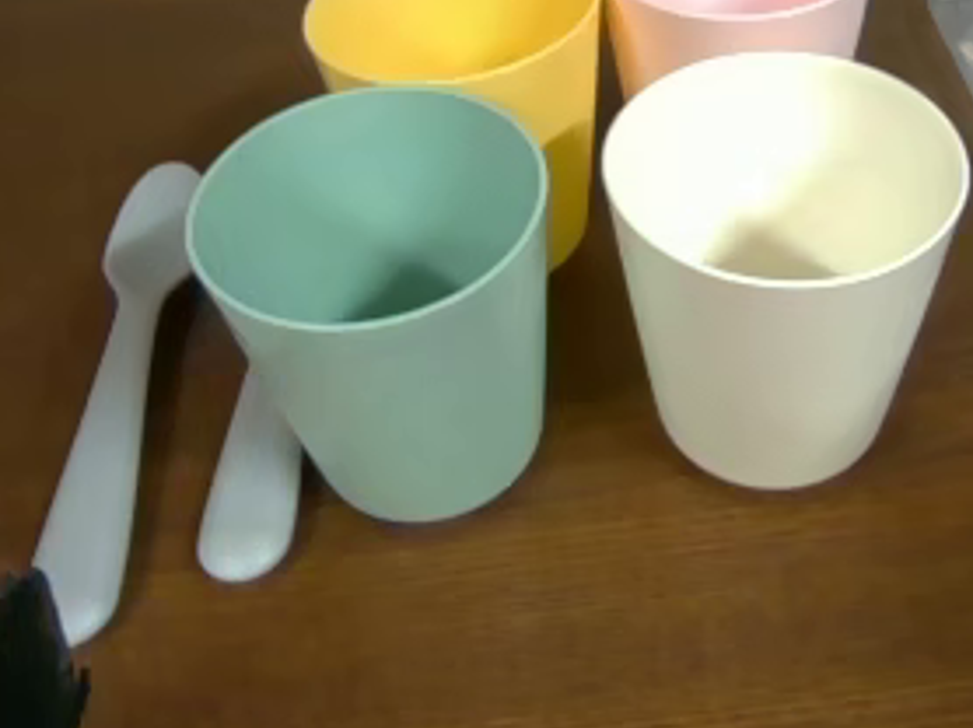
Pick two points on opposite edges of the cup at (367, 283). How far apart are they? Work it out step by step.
Physical size ≈ 9.7 cm
Edge pixels: (367, 89), (367, 509)
Size in the image = 509 - 89 = 420 px
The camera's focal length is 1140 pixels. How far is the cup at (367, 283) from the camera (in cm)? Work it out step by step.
Distance = focal length * physical size / size in the image = 1140 * 9.7 / 420 = 26.3 cm
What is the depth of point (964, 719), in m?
0.233
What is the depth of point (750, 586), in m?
0.258
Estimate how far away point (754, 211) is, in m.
0.287
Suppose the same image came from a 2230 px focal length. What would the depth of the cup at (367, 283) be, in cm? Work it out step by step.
Distance = focal length * physical size / size in the image = 2230 * 9.7 / 420 = 51.5 cm
